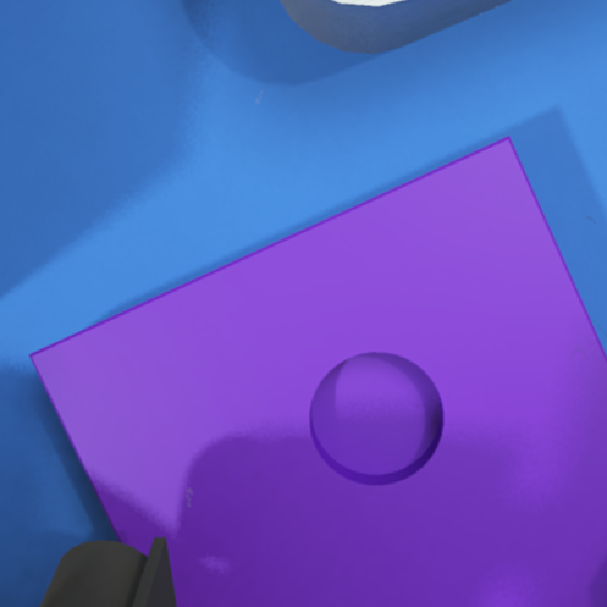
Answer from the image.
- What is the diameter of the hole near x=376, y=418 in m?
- About 0.02 m
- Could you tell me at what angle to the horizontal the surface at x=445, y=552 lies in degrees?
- About 0 degrees
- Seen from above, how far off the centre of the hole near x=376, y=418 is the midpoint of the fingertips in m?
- About 0.02 m
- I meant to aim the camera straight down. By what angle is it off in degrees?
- About 6 degrees
